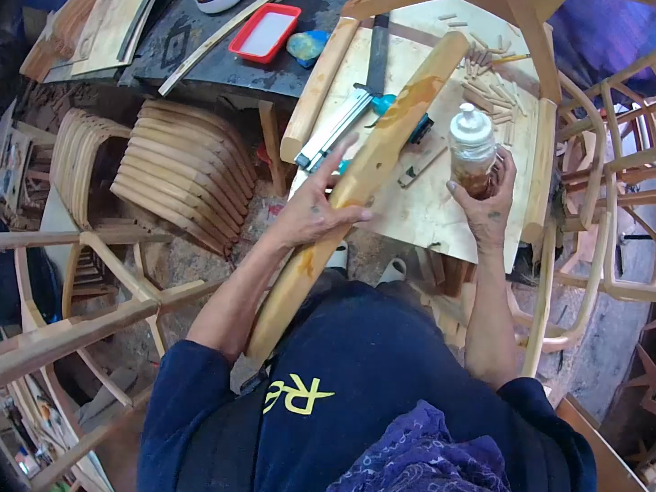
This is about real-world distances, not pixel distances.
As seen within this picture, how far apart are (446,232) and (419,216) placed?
64mm

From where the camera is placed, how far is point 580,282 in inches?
30.33

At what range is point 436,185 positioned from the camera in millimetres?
508

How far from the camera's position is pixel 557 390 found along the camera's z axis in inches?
47.99

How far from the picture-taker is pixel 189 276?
1413 millimetres

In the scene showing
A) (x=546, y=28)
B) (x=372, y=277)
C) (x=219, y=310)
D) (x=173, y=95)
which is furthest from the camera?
(x=372, y=277)

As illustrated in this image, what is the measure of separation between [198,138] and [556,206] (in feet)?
4.30

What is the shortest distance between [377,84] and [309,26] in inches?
10.18

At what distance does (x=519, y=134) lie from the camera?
48.0cm

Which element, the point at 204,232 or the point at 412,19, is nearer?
the point at 412,19

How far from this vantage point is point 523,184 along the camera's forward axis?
486mm

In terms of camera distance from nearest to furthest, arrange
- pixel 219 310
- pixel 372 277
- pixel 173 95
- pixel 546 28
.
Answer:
pixel 219 310 → pixel 546 28 → pixel 173 95 → pixel 372 277

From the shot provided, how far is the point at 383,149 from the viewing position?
374 mm

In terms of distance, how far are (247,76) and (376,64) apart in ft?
0.97

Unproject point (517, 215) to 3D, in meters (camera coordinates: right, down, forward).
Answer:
(0.406, -0.063, 0.496)

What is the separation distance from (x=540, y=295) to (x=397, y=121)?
70.7cm

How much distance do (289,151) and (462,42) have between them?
0.38 meters

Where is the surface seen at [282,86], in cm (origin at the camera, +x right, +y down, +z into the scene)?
(-10.8, -34.4, 53.1)

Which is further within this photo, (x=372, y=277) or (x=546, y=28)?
(x=372, y=277)

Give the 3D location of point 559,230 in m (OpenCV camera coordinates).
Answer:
(0.807, -0.049, 0.725)

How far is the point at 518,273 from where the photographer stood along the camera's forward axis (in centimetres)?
77.1

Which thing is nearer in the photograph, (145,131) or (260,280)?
(260,280)

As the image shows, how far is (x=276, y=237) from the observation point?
1.186 ft
